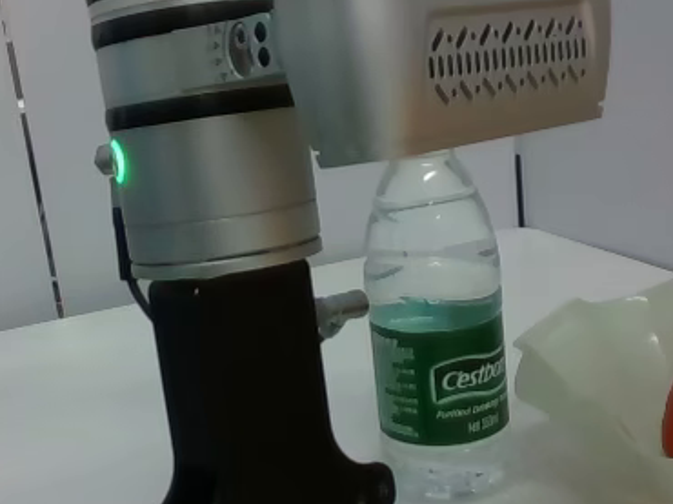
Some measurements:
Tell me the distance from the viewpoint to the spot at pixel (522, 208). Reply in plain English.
The depth is 0.992 m.
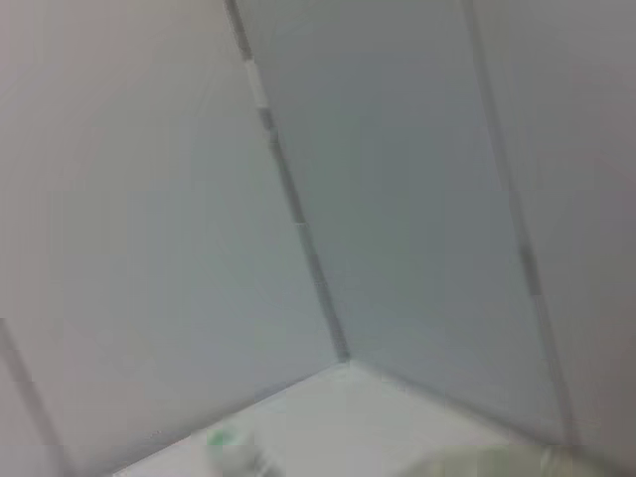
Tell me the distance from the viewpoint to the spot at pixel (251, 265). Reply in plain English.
The depth is 0.852 m.
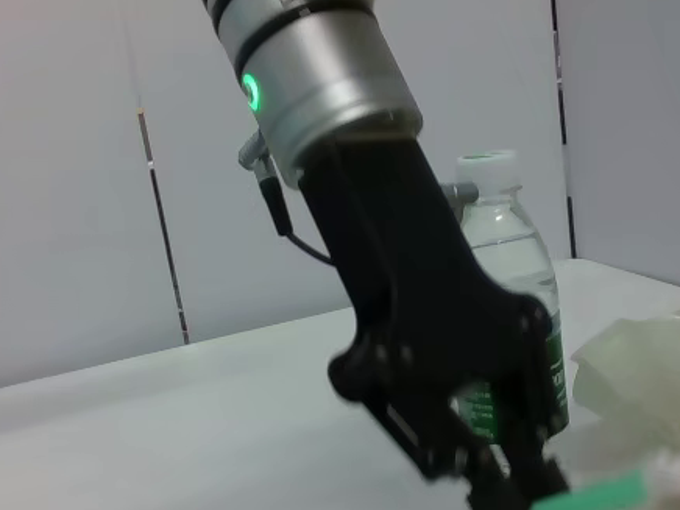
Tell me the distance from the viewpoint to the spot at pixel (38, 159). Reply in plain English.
The depth is 0.863 m.
